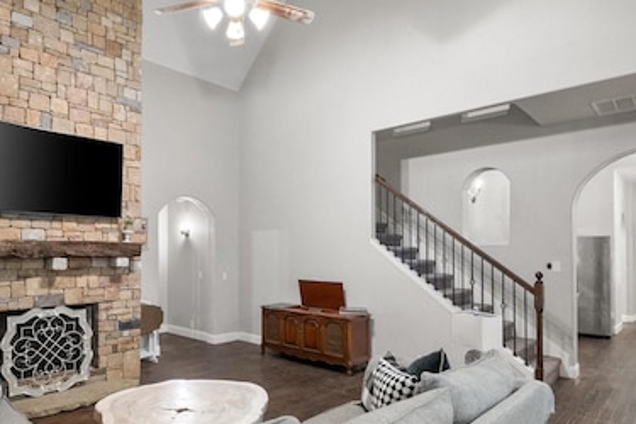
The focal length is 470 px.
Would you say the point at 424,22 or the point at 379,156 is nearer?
the point at 424,22

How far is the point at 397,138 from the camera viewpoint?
25.1ft

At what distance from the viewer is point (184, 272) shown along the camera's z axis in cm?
833

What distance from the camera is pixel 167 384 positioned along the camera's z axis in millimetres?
3324

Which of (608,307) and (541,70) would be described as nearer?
(541,70)

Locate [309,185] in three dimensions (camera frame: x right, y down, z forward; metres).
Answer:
(-0.15, -0.36, 7.00)

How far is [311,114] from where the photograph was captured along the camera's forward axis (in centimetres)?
708

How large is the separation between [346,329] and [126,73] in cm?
388

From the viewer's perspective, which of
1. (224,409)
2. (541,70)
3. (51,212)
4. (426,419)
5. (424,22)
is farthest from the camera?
(424,22)

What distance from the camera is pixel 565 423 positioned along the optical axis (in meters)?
4.14

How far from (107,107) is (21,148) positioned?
1049mm

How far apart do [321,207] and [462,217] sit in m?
2.00

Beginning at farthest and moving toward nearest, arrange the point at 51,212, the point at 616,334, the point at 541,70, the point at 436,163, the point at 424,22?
the point at 616,334, the point at 436,163, the point at 424,22, the point at 541,70, the point at 51,212

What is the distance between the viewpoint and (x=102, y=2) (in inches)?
197

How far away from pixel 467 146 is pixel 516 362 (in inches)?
120

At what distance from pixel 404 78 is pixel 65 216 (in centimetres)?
425

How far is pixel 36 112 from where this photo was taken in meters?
4.35

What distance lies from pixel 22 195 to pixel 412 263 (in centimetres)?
473

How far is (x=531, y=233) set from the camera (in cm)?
628

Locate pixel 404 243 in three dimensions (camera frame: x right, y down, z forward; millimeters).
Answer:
(1305, 512, 7491)

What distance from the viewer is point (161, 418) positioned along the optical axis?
2.65 meters

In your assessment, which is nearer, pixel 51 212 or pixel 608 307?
pixel 51 212

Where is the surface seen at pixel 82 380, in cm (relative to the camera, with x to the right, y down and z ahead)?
(-233, 167, 434)
